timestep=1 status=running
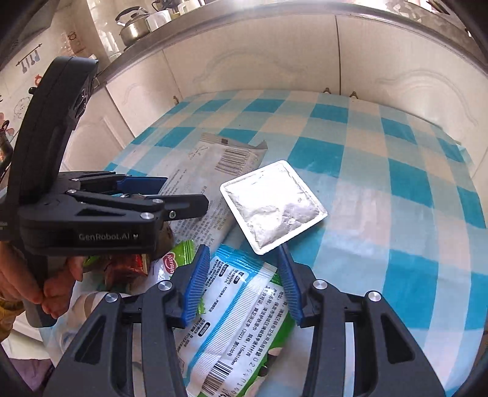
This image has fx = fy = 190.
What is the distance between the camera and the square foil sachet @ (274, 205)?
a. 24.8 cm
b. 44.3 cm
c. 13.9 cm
c.
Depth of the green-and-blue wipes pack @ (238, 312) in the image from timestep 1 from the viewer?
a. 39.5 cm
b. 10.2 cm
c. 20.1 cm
b.
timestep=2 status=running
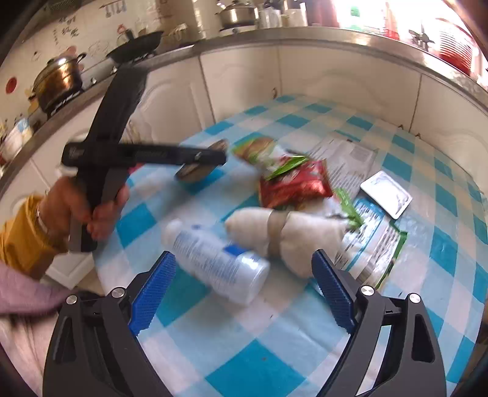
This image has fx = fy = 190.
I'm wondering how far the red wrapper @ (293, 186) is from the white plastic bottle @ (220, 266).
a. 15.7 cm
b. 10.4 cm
b.
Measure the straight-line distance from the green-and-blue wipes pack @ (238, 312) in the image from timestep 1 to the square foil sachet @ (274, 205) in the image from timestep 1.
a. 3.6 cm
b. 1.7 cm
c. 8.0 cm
c.
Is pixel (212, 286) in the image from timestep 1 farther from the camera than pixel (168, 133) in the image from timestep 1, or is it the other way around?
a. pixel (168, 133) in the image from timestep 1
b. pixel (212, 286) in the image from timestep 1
a.
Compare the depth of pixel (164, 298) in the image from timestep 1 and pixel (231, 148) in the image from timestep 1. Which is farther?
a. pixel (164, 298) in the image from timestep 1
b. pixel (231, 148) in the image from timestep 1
b.
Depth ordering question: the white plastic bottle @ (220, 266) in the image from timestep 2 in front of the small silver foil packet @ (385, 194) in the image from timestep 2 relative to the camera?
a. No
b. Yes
b.
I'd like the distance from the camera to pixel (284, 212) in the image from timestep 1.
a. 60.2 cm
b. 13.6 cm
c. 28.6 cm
b.
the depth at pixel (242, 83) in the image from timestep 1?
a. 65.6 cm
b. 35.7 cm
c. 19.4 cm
b.
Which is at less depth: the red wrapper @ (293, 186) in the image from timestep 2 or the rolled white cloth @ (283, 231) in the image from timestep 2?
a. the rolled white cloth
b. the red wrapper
a.
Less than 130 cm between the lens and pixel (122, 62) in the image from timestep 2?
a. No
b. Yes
b.
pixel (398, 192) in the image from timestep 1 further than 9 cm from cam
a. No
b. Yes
b.
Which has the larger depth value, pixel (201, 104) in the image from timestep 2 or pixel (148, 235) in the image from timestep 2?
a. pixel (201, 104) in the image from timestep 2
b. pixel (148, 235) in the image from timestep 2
a.
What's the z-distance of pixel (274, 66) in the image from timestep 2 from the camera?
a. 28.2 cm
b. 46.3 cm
b.
